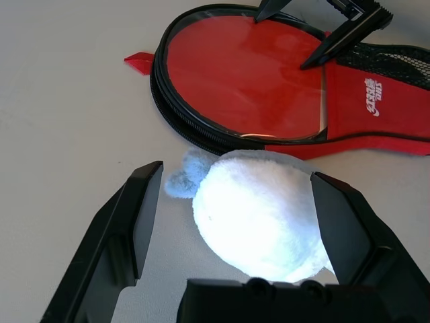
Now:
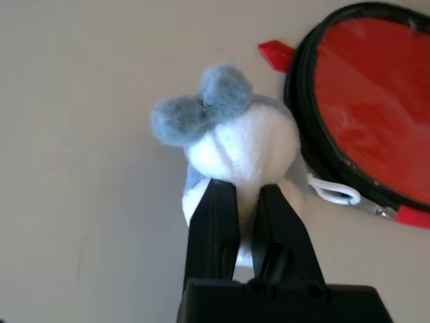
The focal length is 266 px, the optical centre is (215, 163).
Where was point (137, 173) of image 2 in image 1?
[24, 193]
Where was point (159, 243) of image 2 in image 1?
[53, 247]
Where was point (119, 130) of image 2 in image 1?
[1, 162]
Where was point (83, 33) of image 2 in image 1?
out of view
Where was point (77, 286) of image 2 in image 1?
out of view
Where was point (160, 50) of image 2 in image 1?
[33, 89]
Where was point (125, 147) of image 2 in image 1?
[9, 174]
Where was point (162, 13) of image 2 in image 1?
[31, 60]
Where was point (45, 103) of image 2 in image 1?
out of view
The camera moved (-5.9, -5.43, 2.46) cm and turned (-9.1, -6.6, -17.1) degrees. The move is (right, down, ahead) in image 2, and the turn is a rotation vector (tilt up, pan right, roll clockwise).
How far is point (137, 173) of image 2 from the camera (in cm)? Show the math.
Same point in image 1: (24, 193)
Lens distortion: small
With the camera's turn undone = (24, 193) rotated by (9.1, 6.6, 17.1) degrees = (71, 101)
Shift in y = 101 - 173 = -72 px
Pixels from centre = 101 - 163 = -62 px
Depth = (focal length * move down - pixels from centre * move ahead) / shift = (266 * (-5.43) - (-62) * 2.46) / (-72) = (-1444.38 - (-152.52)) / (-72) = -1291.86 / (-72) = 17.9 cm
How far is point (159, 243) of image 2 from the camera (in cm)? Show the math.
Same point in image 1: (53, 247)
Lens distortion: small
With the camera's turn undone = (53, 247) rotated by (9.1, 6.6, 17.1) degrees = (85, 157)
Shift in y = 157 - 243 = -86 px
Pixels from centre = 157 - 163 = -6 px
Depth = (focal length * move down - pixels from centre * move ahead) / shift = (266 * (-5.43) - (-6) * 2.46) / (-86) = (-1444.38 - (-14.76)) / (-86) = -1429.62 / (-86) = 16.6 cm
